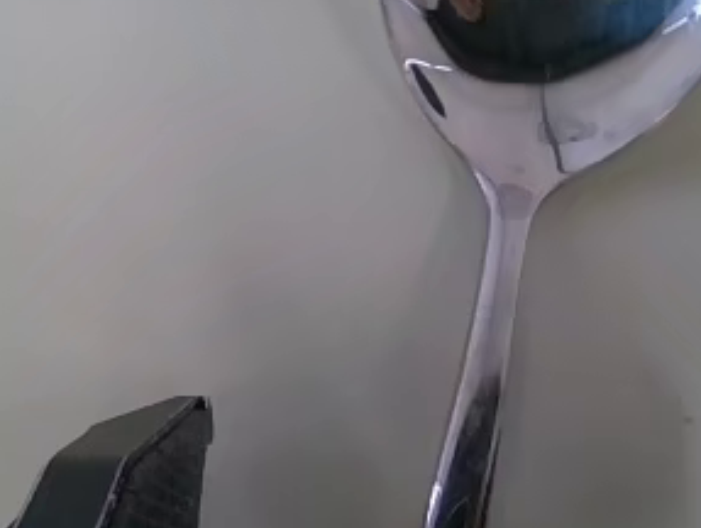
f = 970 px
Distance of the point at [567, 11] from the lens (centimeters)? 11.1
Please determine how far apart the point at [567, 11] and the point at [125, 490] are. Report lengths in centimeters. 7.2
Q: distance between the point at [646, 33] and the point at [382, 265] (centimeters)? 3.9
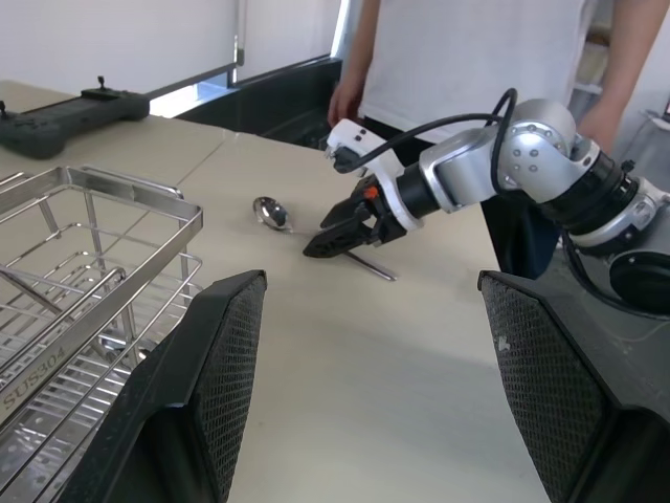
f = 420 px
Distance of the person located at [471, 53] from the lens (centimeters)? 75.2
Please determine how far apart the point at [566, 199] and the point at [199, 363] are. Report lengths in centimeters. 32.6
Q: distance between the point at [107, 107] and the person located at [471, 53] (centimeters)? 61.8
